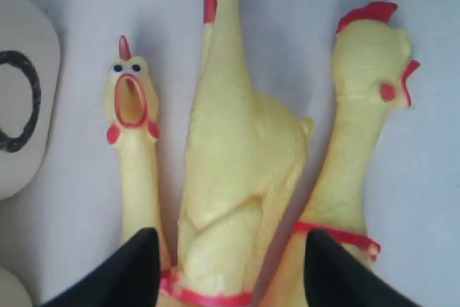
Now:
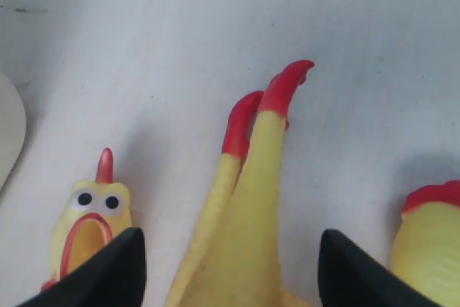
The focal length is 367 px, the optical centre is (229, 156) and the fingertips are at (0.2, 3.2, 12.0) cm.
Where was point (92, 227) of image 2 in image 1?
[128, 82]
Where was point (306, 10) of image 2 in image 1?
out of view
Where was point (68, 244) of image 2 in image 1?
[116, 97]
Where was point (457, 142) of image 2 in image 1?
out of view
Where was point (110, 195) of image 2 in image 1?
[133, 63]
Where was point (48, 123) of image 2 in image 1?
[73, 36]
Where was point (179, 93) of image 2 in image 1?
out of view
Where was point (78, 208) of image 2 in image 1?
[116, 73]
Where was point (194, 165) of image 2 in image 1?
[187, 39]
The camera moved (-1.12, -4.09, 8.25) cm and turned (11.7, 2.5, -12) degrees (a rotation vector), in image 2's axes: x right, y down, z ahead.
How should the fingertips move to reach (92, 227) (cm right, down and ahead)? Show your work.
Same point in image 1: (128, 82)
Lens distortion: small
Without the rotation = (128, 82) rotated by (-11.7, -2.5, 12) degrees = (123, 136)
Disparity in y = 136 - 227 = -91 px
Pixels from centre = 136 - 156 = -20 px
Depth = (focal length × move down - pixels from centre × move ahead) / disparity = (367 × (-4.09) - (-20) × 8.25) / (-91) = (-1501.03 - (-165)) / (-91) = -1336.03 / (-91) = 14.7 cm
Right of the camera = (x - centre x) × depth / focal length = (92 - 229) × 14.7 / 367 = -5.5 cm
Down from the camera = (y - centre y) × depth / focal length = (227 - 156) × 14.7 / 367 = 2.8 cm
Offset = (right, down, depth) - fingertips = (-5.5, 2.8, 14.7) - (0.2, 3.2, 12.0) = (-5.7, -0.4, 2.7) cm
Between the fingers? no
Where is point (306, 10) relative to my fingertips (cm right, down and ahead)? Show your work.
Same point in image 1: out of view, so can't triangulate
Estimated depth ≈ 23.8 cm
Right of the camera = (x - centre x) × depth / focal length = (306 - 229) × 23.8 / 367 = 5.0 cm
Down from the camera = (y - centre y) × depth / focal length = (10 - 156) × 23.8 / 367 = -9.5 cm
Offset = (right, down, depth) - fingertips = (5.0, -9.5, 23.8) - (0.2, 3.2, 12.0) = (4.8, -12.7, 11.8) cm
Between the fingers? no
